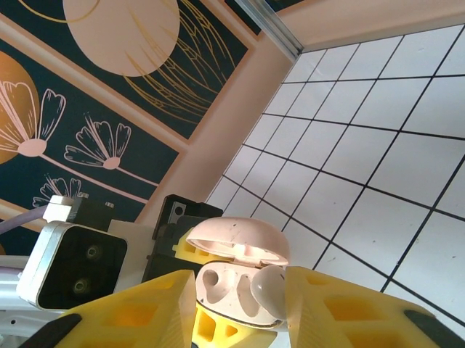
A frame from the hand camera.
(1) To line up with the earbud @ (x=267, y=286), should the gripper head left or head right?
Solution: right
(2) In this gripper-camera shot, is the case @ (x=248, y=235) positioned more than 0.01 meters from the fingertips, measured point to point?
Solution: yes
